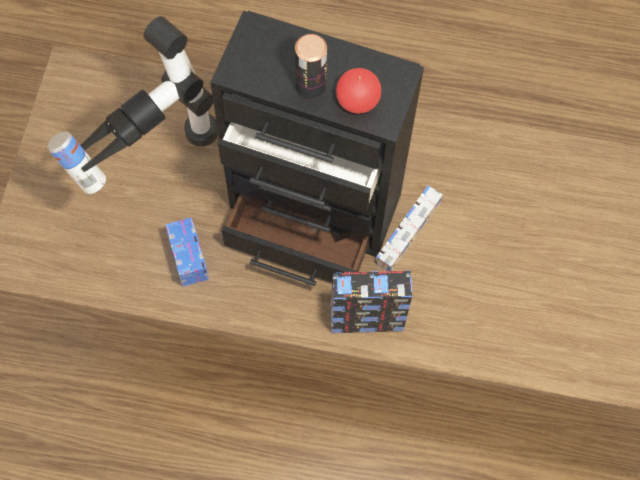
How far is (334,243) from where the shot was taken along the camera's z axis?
2423mm

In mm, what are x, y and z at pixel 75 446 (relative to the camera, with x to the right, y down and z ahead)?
(-683, 577, 3108)

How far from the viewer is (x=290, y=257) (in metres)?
2.34

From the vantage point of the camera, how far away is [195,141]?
8.231 feet

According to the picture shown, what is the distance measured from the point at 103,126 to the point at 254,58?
39.8cm

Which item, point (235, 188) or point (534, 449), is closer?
point (235, 188)

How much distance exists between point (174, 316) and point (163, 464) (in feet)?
2.82

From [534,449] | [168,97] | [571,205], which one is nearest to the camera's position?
[168,97]

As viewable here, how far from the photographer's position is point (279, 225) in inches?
95.99

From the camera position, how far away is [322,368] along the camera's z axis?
3202 mm

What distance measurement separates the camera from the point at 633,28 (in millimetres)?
3655

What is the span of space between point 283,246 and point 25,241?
1.902 feet

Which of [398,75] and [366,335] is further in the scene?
[366,335]

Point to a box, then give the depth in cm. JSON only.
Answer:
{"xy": [187, 252], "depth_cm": 235.7}

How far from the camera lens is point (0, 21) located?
364.2 cm

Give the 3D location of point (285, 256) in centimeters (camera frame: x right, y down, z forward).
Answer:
(-7.3, 3.5, 234.7)

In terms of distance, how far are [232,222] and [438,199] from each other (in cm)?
45.3

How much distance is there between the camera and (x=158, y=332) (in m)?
3.24
